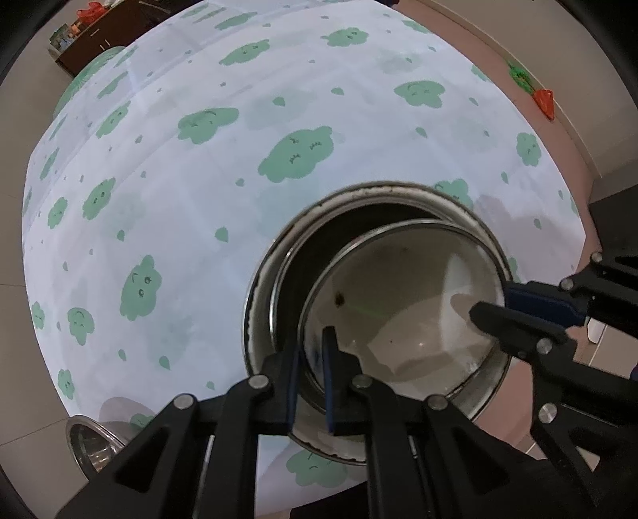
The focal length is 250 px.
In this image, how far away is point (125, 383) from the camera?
180mm

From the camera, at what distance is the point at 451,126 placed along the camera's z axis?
0.607ft

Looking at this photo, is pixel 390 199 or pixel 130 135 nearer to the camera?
pixel 390 199

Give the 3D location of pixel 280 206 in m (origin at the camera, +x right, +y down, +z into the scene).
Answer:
(-0.025, -0.052, 0.186)

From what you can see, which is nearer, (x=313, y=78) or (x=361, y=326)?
(x=361, y=326)

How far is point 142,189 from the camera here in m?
0.191

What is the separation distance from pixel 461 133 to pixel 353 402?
257mm

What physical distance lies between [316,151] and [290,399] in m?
0.184

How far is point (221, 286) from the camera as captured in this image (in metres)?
0.183

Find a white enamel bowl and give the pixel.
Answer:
[403,303]

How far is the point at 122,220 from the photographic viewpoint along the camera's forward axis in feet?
0.623

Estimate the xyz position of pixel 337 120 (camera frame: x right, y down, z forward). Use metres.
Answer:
(0.023, -0.137, 0.189)

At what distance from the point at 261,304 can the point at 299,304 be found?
2.0 cm

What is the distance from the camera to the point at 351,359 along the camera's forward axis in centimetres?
9.4

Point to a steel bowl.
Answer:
[92,443]

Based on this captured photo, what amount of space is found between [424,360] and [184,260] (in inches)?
7.82

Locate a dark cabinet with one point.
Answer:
[104,31]

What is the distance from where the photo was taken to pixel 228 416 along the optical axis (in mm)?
61

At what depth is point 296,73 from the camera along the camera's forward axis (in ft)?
0.636

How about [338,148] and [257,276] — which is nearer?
[257,276]
